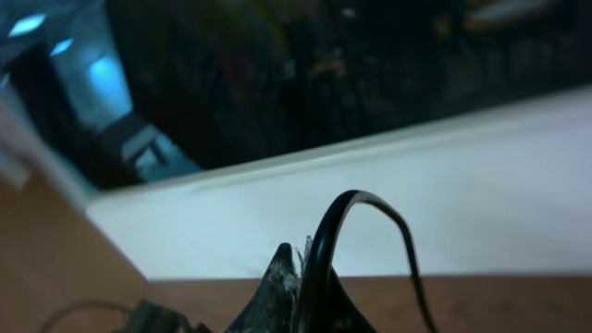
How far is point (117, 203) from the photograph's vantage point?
0.933 m

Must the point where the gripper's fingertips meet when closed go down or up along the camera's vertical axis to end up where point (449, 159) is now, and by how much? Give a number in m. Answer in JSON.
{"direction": "up", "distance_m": 0.045}

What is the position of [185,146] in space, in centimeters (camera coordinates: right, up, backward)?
(-28.9, 5.0, -80.3)

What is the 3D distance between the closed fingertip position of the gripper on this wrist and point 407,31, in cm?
55.0

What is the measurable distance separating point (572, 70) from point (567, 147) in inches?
4.95

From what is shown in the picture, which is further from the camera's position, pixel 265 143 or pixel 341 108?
pixel 265 143

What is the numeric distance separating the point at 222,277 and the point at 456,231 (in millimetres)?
716

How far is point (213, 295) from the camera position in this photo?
3.180 feet

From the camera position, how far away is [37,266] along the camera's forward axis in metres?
0.858

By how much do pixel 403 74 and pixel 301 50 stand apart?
7.97 inches

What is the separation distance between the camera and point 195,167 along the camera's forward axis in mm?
834

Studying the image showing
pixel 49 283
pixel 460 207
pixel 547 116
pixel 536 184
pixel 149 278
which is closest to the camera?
pixel 547 116

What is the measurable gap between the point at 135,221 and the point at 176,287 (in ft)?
0.983

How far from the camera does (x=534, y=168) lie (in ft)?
1.710

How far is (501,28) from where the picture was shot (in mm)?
491

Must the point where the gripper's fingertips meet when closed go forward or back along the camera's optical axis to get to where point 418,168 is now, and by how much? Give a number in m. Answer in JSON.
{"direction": "forward", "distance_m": 0.487}

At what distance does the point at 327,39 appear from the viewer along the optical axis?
56.8 cm

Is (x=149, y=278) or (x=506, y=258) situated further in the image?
(x=149, y=278)

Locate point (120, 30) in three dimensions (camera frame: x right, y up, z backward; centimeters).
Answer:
(-38.8, 30.4, -66.8)

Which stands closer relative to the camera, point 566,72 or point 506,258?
point 566,72

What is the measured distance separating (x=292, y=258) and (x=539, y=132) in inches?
22.77

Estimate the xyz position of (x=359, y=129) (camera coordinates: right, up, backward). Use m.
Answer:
(0.142, 0.076, -0.646)

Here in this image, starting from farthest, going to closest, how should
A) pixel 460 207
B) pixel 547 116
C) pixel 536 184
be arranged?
pixel 460 207, pixel 536 184, pixel 547 116

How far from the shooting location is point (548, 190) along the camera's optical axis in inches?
21.06

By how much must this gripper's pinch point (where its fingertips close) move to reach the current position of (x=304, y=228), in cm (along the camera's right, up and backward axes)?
(2.9, -12.5, -66.1)

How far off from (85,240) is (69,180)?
20.3cm

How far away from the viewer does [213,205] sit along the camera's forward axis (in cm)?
80.5
